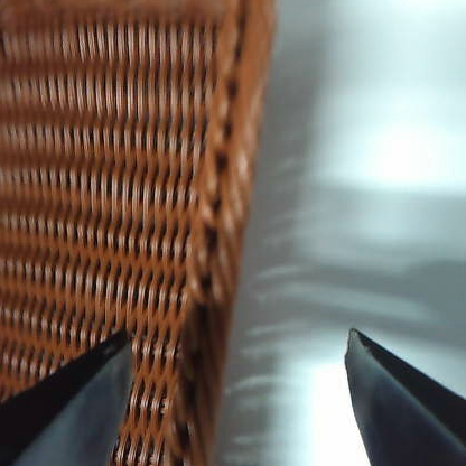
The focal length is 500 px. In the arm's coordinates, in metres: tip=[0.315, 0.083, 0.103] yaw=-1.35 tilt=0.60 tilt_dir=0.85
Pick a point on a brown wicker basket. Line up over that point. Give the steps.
Brown wicker basket: at (65, 123)
Where the gripper would land: (317, 341)
Error right in the image ≈ -0.111 m
Error up in the image ≈ 0.095 m
Image right, in the arm's axes = (cos(yaw), sin(yaw)) = (cos(-1.35), sin(-1.35)) = (0.219, -0.976)
Image up, in the arm's axes = (-sin(yaw), cos(yaw)) = (0.976, 0.219)
Move = error right · image right + error up · image up = -0.111 · (0.219, -0.976) + 0.095 · (0.976, 0.219) = (0.068, 0.129) m
Target = tip + move = (0.315, 0.083) + (0.068, 0.129) = (0.383, 0.212) m
Distance to move = √(0.068² + 0.129²) = 0.146 m
Lined up before moving (within 0.02 m)? 0.146 ≥ 0.02, so no
